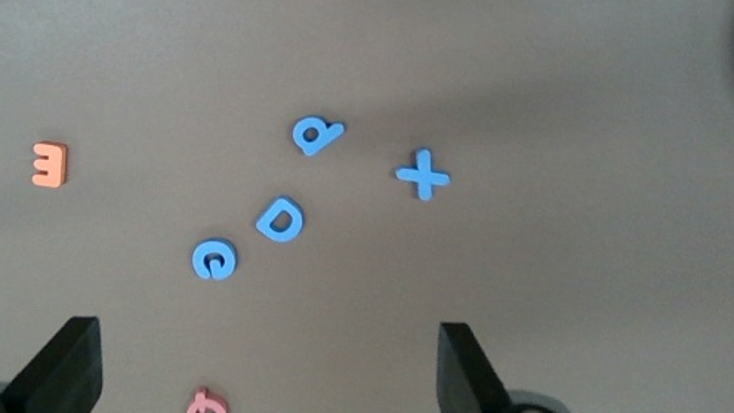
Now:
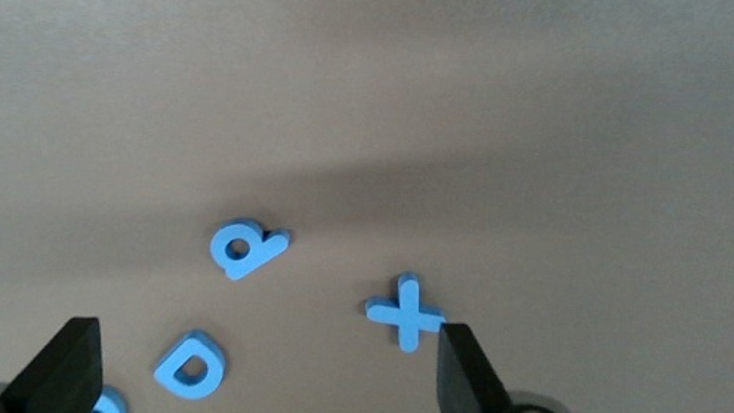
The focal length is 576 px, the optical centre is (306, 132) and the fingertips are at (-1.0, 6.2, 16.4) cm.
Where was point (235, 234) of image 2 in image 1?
[309, 124]
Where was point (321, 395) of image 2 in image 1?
[369, 236]
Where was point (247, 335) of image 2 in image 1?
[318, 194]
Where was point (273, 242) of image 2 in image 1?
[334, 128]
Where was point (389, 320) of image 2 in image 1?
[411, 178]
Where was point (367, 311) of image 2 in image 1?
[396, 173]
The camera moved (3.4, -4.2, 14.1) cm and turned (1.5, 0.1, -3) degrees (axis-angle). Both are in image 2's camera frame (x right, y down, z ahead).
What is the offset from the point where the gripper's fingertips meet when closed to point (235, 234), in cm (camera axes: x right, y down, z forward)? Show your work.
In image 1: (309, 124)
Lens distortion: small
With the camera's turn undone = (309, 124) rotated by (-1.5, -0.1, 3) degrees = (308, 139)
Parallax in y = 139 - 234 = -95 px
Pixels from centre = 139 - 132 = 7 px
Depth = (focal length * move down - pixels from centre * move ahead) / parallax = (576 * (-4.2) - 7 * 14.1) / (-95) = (-2419.2 - 98.7) / (-95) = -2517.9 / (-95) = 26.5 cm
Right of the camera = (x - centre x) * depth / focal length = (235 - 306) * 26.5 / 576 = -3.3 cm
Down from the camera = (y - centre y) * depth / focal length = (234 - 132) * 26.5 / 576 = 4.7 cm
Offset = (right, down, depth) - fingertips = (-3.3, 4.7, 26.5) - (-1.0, 6.2, 16.4) = (-2.3, -1.5, 10.1) cm
Would closing now pinch that exact spot? no
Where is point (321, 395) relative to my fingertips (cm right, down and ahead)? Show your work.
In image 1: (369, 236)
Lens distortion: small
With the camera's turn undone = (369, 236) rotated by (-1.5, -0.1, 3) degrees = (362, 255)
Parallax in y = 255 - 395 = -140 px
Pixels from centre = 255 - 132 = 123 px
Depth = (focal length * move down - pixels from centre * move ahead) / parallax = (576 * (-4.2) - 123 * 14.1) / (-140) = (-2419.2 - 1734.3) / (-140) = -4153.5 / (-140) = 29.7 cm
Right of the camera ~ 0.8 cm
Down from the camera ~ 13.7 cm
Offset = (right, down, depth) - fingertips = (0.8, 13.7, 29.7) - (-1.0, 6.2, 16.4) = (1.8, 7.5, 13.3) cm
Would closing now pinch that exact spot? no
